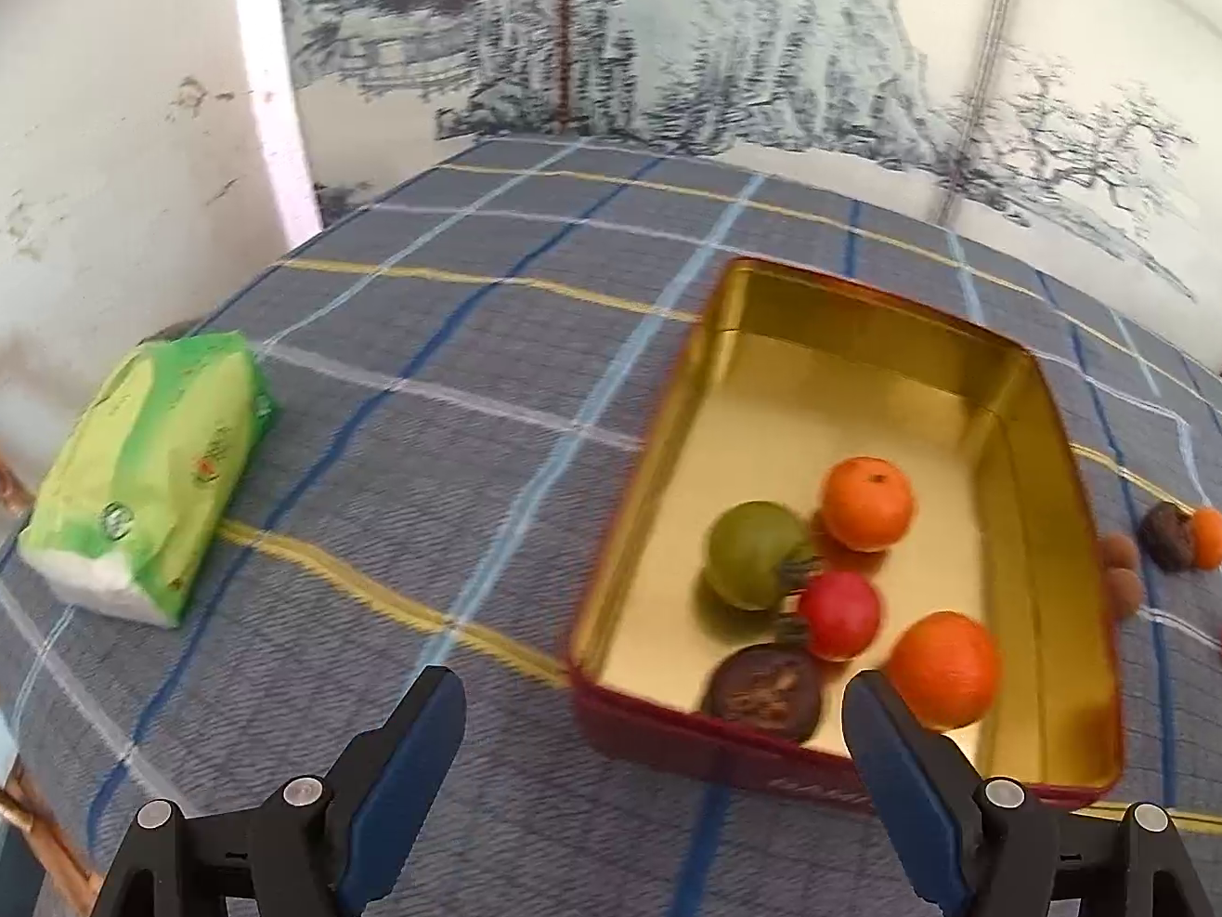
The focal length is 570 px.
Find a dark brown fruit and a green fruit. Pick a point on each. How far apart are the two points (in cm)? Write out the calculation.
Dark brown fruit: pixel (770, 688), depth: about 15.9 cm
Green fruit: pixel (760, 550), depth: about 18.0 cm
Difference across the image: about 4.0 cm
Depth difference = 18.0 - 15.9 = 2.1 cm
Total distance = sqrt(difference across the image^2 + depth difference^2) = sqrt(4.0^2 + 2.1^2) = 4.5 cm
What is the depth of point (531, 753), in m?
0.164
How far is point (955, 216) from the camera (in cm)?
56.1
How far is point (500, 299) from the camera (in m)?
0.317
